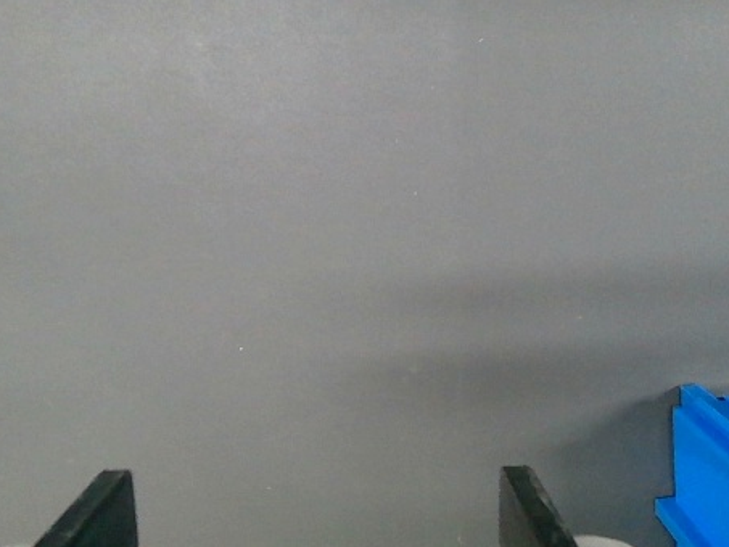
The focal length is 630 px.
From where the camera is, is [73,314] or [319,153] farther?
[73,314]

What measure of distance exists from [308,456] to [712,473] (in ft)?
1.140

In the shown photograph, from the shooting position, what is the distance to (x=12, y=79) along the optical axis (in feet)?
1.710

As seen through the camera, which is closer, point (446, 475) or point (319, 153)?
point (319, 153)

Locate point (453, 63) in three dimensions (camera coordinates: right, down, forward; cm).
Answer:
(7.3, -17.3, 51.5)

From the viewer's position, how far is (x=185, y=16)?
509mm

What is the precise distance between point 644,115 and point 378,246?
24.9cm

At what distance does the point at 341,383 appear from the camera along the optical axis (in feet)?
1.903

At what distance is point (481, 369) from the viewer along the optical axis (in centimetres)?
57.5

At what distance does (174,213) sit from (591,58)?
376mm

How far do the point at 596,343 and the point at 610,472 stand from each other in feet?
0.432

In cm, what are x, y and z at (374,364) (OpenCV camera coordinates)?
(0.9, 8.4, 57.6)

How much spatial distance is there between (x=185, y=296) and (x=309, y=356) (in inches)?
4.91

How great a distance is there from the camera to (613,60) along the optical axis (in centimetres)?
51.2

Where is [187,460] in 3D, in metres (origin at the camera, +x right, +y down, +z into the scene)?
(-0.171, 0.181, 0.600)

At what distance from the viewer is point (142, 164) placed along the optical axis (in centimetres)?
53.7

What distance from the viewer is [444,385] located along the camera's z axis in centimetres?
57.9

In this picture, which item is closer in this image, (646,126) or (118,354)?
(646,126)

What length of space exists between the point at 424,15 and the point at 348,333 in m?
0.280

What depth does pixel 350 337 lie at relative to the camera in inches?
22.44

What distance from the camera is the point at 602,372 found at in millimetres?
573
